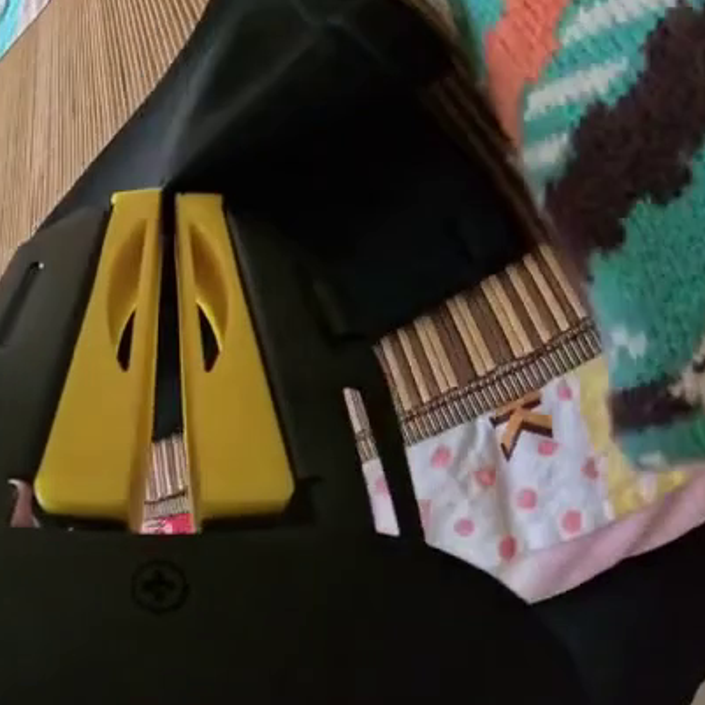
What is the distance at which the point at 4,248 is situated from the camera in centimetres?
42.5

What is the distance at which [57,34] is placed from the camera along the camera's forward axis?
1.535 ft

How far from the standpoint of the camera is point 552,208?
12.4 centimetres

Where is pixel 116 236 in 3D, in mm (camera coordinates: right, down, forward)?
(-46, -22, 88)

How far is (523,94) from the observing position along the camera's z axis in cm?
11.5

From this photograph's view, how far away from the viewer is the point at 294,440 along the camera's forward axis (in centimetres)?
7.3

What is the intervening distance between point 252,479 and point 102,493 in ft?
0.067

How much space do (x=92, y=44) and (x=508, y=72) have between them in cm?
49.7

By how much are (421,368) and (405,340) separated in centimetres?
1.3

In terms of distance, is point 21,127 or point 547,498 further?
point 21,127

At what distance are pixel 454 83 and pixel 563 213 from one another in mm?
121

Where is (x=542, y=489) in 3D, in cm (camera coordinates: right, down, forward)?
(6.9, 5.0, 17.7)

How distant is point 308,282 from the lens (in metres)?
0.093

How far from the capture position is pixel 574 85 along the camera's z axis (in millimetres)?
97

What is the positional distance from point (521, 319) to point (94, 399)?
157 mm

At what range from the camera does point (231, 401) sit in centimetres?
7.5

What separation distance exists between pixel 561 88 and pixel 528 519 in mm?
140

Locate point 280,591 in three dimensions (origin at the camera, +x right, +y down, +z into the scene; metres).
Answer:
(-0.006, 0.027, 0.055)

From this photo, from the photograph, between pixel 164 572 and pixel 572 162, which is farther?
pixel 572 162

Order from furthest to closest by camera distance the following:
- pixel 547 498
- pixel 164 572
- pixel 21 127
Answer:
pixel 21 127 → pixel 547 498 → pixel 164 572

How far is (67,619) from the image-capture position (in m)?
0.044

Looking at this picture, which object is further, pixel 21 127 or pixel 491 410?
pixel 21 127

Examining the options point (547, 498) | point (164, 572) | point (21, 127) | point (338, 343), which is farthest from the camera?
point (21, 127)
